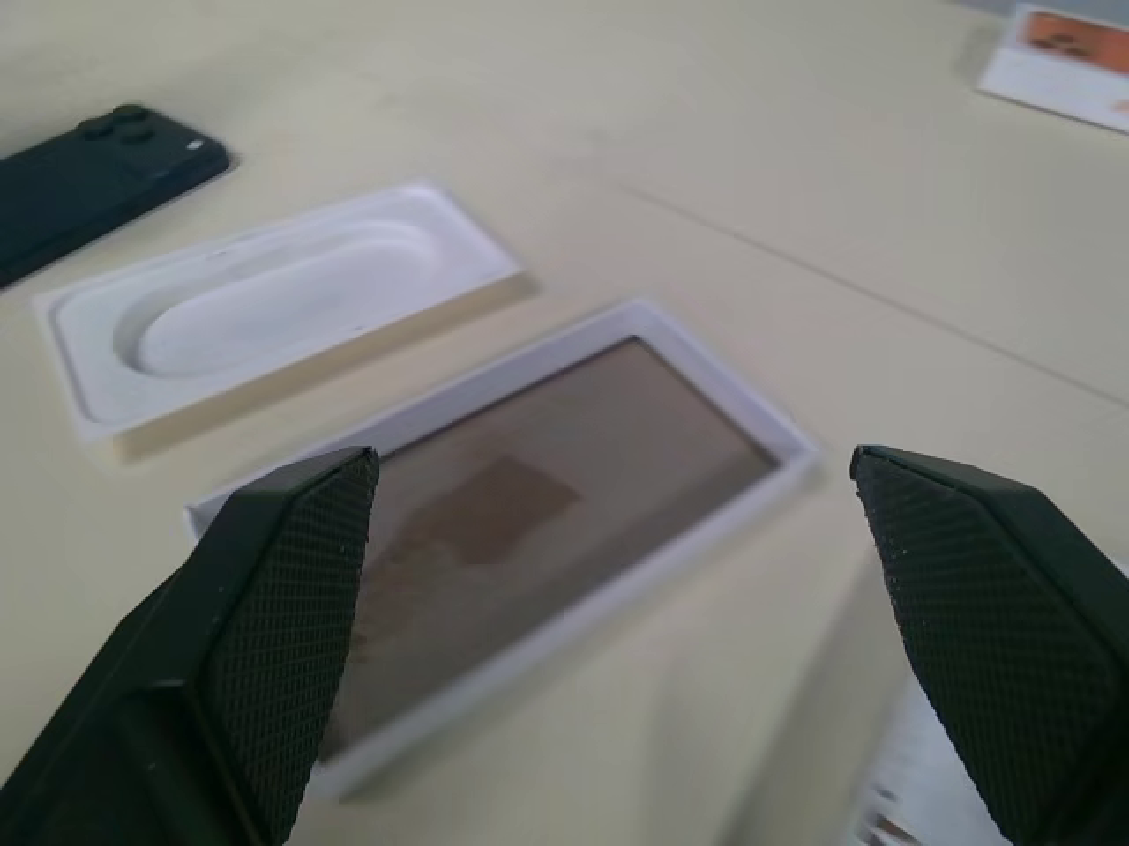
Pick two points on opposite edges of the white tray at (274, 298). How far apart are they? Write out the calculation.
True size ≈ 17.3 cm
Endpoints: (60, 370), (480, 230)
Apparent size = √((480 − 60)² + (370 − 230)²) = 443 px
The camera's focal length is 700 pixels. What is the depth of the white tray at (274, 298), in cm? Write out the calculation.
Distance = focal length × true size ÷ apparent size = 700 × 17.3 ÷ 443 = 27.3 cm
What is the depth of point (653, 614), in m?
0.201
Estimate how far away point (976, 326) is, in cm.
27.8
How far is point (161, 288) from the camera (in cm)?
29.0
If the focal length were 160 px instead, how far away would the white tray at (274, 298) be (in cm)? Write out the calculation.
Distance = focal length × true size ÷ apparent size = 160 × 17.3 ÷ 443 = 6.2 cm
